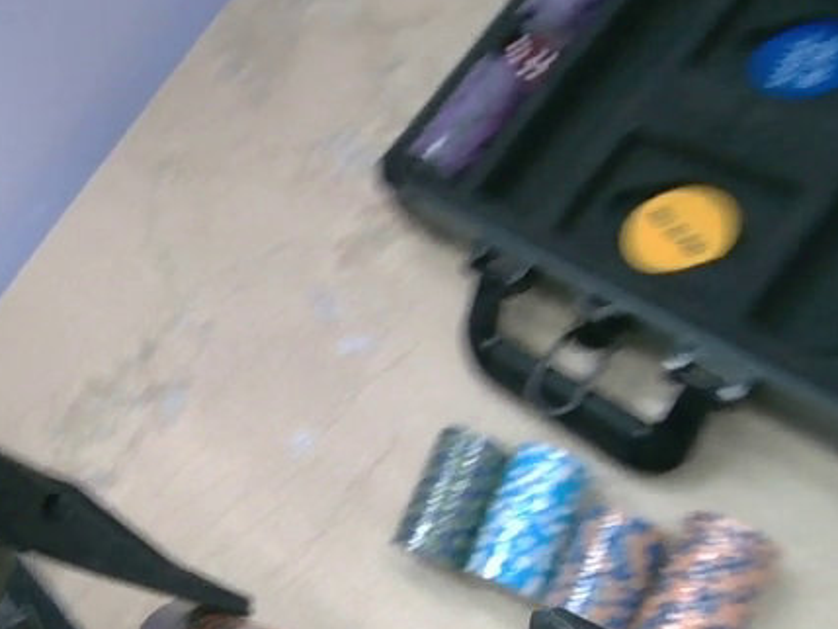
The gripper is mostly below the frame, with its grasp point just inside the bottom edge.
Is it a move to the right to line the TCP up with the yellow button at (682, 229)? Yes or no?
yes
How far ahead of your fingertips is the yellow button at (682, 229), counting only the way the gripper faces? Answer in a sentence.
Looking down the gripper's axis, the fingertips are behind the yellow button at (682, 229) by 279 mm.
